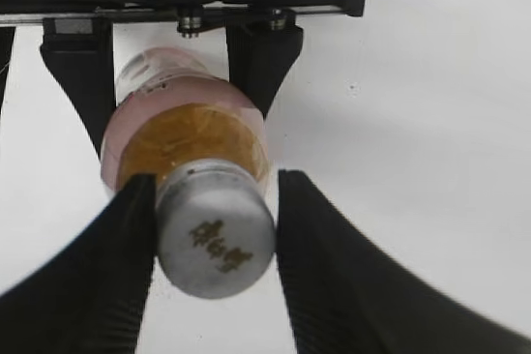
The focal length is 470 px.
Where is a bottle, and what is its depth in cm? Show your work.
Position in the image: (184, 126)
Edges: (104, 180), (268, 165)
Span in pixels = sqrt((268 - 104)**2 + (180 - 165)**2) = 165 px
True span ~ 5.4 cm
Distance = focal length * true span / span in pixels = 470 * 5.4 / 165 = 15.4 cm
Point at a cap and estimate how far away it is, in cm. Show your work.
Position in the image: (216, 225)
Edges: (214, 158), (217, 298)
Span in pixels = sqrt((217 - 214)**2 + (298 - 158)**2) = 140 px
True span ~ 3.3 cm
Distance = focal length * true span / span in pixels = 470 * 3.3 / 140 = 11.1 cm
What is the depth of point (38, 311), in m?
0.066
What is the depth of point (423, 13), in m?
0.327
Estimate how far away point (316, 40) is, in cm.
31.4
